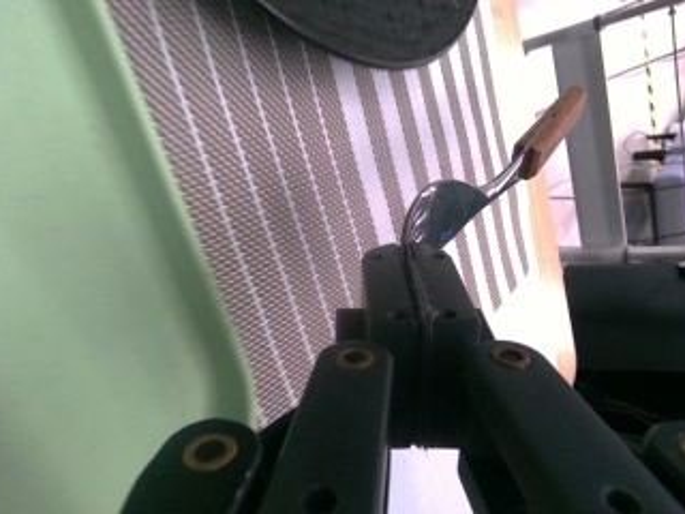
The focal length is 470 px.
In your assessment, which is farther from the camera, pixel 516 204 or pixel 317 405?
pixel 516 204

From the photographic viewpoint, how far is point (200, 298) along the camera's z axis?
4.74 inches

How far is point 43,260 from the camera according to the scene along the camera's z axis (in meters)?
0.101

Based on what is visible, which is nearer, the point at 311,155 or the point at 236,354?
the point at 236,354

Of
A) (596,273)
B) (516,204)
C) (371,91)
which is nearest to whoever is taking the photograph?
(371,91)

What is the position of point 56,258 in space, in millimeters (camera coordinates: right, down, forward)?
(-62, 0, 103)

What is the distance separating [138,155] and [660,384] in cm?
137.4

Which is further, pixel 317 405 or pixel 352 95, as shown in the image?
pixel 352 95

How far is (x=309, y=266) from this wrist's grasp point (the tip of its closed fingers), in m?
0.055

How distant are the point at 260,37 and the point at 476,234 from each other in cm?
15.5

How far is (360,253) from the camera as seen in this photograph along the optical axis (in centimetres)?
18.0

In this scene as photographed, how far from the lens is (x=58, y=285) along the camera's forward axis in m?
0.103

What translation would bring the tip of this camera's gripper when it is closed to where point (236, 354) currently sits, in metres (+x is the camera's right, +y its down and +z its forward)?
(-0.041, 0.019, 0.012)

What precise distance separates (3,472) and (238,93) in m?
0.108

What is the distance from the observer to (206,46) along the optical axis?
0.130m

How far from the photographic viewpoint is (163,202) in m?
0.113

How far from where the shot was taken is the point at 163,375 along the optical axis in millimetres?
120

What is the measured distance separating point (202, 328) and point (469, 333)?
2.81 inches

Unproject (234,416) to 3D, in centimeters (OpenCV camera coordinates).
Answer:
(-2.9, 4.3, 12.6)

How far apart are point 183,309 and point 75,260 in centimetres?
2.7

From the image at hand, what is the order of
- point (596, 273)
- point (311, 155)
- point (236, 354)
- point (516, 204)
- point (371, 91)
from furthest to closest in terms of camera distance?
point (596, 273), point (516, 204), point (371, 91), point (311, 155), point (236, 354)

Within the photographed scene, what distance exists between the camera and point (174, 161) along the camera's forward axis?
0.126 metres

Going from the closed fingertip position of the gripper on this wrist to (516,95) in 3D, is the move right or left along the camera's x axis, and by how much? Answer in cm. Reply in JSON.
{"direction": "right", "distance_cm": 9.7}

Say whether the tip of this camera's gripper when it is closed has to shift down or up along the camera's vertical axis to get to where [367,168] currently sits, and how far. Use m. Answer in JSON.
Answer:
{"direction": "up", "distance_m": 0.041}

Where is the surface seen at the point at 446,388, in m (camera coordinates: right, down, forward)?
(0.019, 0.024, 0.084)

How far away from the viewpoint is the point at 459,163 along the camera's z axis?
23.4 cm

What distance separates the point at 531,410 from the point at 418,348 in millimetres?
26
